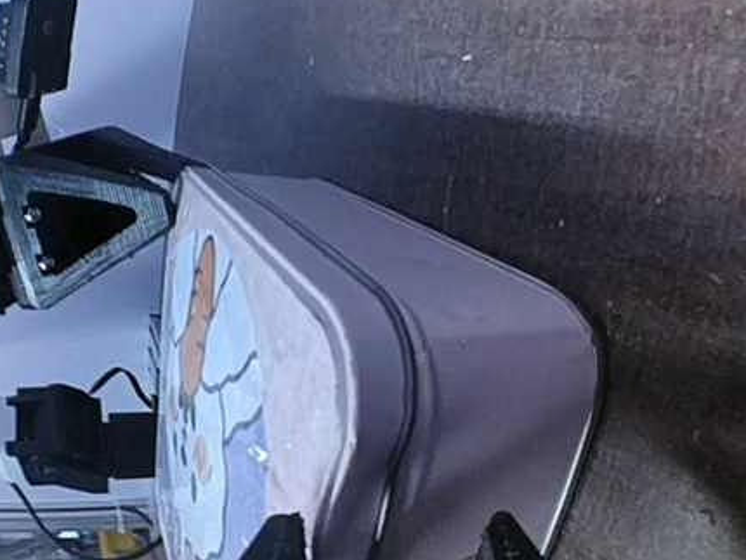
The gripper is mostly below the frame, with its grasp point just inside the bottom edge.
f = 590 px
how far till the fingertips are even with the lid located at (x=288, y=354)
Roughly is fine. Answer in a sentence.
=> The lid located at (x=288, y=354) lies ahead of the gripper tips, along the gripper axis, by 0.02 m.
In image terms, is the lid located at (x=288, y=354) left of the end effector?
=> Yep
